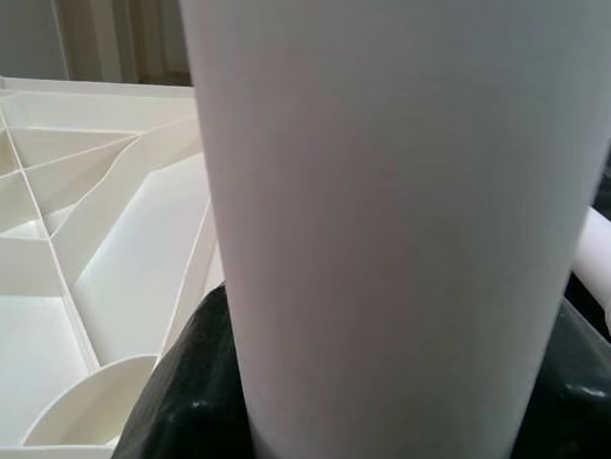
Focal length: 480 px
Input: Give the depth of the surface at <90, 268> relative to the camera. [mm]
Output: Around 227 mm.
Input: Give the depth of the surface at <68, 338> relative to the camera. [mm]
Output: Around 187 mm.
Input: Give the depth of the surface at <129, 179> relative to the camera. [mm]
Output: Around 323 mm.
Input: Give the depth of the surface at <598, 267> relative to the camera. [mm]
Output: Around 243 mm.
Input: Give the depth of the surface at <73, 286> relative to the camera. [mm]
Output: Around 214 mm.
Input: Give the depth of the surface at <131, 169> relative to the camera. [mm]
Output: Around 334 mm.
